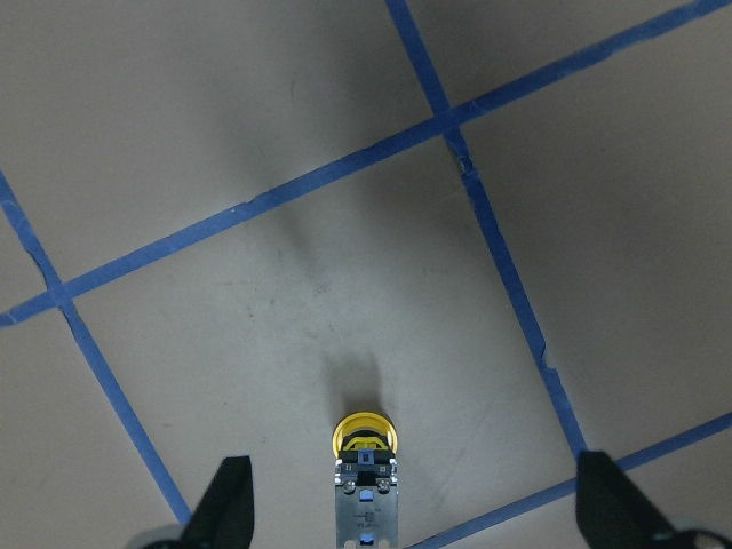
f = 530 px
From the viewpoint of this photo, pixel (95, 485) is 32.4 cm away.
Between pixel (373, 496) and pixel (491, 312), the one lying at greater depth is pixel (491, 312).
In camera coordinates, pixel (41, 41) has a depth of 28.0 cm.
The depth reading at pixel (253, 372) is 31.5 cm.
